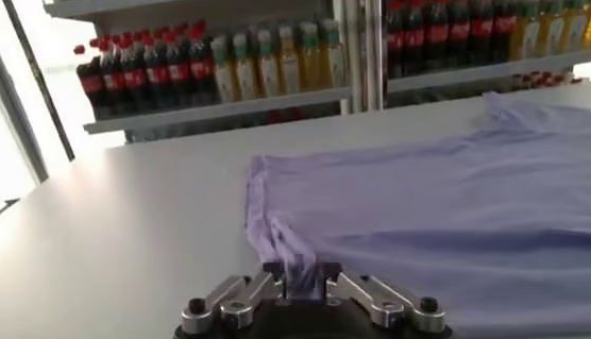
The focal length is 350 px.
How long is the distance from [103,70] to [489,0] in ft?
3.960

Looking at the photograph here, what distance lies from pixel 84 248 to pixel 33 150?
1901 millimetres

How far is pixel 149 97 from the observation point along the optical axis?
44.31 inches

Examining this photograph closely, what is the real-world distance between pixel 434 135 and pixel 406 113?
0.369ft

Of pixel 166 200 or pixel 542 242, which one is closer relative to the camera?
pixel 542 242

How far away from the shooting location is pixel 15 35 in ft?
5.286

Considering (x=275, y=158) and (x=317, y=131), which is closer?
(x=275, y=158)

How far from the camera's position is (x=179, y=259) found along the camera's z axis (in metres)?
0.321

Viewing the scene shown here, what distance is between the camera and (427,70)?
117.7 cm

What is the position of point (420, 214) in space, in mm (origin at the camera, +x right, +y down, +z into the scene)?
(120, 43, 342)

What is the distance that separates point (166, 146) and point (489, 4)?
1.062m

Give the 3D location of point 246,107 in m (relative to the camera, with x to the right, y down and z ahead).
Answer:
(-0.161, -0.198, 1.137)

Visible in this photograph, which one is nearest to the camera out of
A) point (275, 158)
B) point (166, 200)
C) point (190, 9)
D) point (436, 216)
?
point (436, 216)

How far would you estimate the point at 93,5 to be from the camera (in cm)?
101.4

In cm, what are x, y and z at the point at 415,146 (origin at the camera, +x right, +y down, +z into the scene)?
(15.9, -3.1, 47.7)

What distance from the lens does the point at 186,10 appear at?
1.338 meters

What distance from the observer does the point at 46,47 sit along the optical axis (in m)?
1.609

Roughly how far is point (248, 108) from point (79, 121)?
3.733ft

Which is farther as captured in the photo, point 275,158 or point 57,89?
point 57,89

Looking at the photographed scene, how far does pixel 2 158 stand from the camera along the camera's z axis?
1.865 meters

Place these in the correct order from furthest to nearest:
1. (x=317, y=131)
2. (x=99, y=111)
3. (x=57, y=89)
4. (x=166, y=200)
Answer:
(x=57, y=89) → (x=99, y=111) → (x=317, y=131) → (x=166, y=200)

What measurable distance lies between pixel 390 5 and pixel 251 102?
1.696 feet

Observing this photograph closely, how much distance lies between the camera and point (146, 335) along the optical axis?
0.804ft
